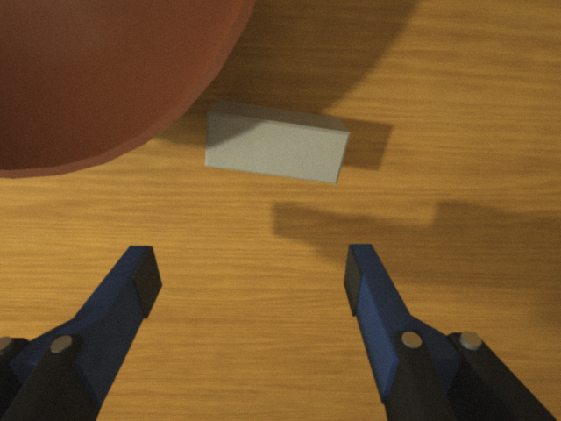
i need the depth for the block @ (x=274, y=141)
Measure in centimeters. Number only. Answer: 13.1
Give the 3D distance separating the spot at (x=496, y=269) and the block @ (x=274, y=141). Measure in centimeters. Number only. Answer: 17.8
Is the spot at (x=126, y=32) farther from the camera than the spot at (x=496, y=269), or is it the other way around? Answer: spot at (x=496, y=269)
